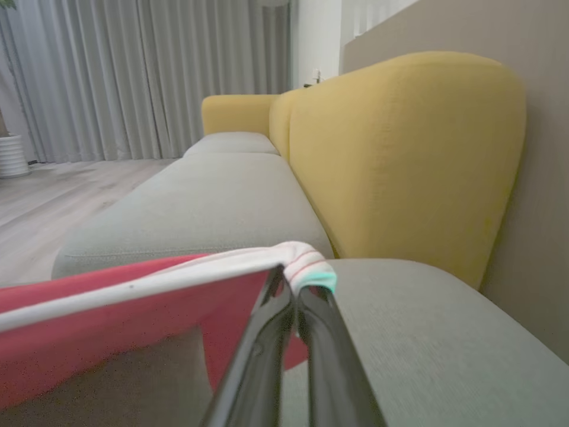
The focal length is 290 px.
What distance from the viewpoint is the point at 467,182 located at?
0.52 m

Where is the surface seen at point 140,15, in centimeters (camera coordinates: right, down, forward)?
(-146.6, -200.7, 310.1)

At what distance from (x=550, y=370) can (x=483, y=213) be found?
367 millimetres

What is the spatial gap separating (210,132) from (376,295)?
2735 millimetres

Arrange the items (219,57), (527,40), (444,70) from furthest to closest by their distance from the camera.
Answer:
1. (219,57)
2. (527,40)
3. (444,70)

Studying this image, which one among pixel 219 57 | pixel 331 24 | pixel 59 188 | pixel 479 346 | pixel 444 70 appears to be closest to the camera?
pixel 479 346

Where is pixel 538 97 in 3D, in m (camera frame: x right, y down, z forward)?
(0.467, -0.214, 0.524)

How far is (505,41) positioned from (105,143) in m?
3.77

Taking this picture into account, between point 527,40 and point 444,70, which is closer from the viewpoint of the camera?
point 444,70

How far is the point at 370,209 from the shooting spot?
55.7cm

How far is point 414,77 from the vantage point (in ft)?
1.60

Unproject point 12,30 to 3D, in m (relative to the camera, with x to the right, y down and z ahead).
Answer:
(-2.737, -1.842, 2.983)

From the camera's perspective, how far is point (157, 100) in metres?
3.35

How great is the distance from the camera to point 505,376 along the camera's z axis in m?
0.23

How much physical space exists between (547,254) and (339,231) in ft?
1.28

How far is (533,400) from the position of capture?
0.689ft

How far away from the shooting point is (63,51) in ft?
10.17

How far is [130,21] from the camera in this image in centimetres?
310.0

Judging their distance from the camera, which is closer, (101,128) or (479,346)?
(479,346)

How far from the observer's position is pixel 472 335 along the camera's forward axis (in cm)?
28.1

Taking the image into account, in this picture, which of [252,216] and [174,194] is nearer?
[252,216]

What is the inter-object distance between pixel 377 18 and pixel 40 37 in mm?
3392

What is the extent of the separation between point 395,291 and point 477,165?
1.048ft
